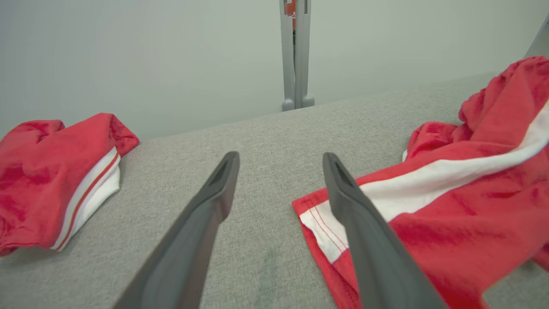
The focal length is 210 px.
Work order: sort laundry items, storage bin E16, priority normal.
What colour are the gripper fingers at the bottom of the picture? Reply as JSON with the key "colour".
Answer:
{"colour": "dark grey"}
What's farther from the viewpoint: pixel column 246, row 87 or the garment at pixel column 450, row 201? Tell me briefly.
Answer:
My answer is pixel column 246, row 87.
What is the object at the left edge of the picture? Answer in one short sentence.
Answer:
It is a crumpled piece of red fabric with a white band, possibly a garment.
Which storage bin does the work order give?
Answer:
Bin E16
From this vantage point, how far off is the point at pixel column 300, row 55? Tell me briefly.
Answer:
Somewhere near 22.8 in.
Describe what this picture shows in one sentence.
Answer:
Two dark gripper fingers reach over a grey surface with red and white cloth items lying on the left and right, in front of a pale wall.
